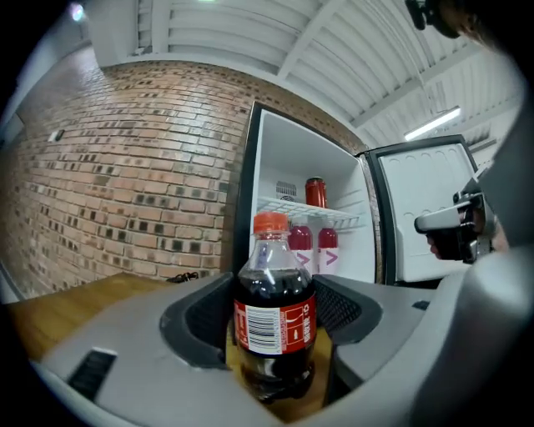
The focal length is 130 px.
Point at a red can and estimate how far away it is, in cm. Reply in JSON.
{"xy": [315, 187], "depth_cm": 36.1}
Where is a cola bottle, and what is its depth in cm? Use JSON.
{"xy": [275, 289], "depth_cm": 8.6}
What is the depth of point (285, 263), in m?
0.098
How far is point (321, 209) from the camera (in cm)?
29.4
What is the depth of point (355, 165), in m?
0.380
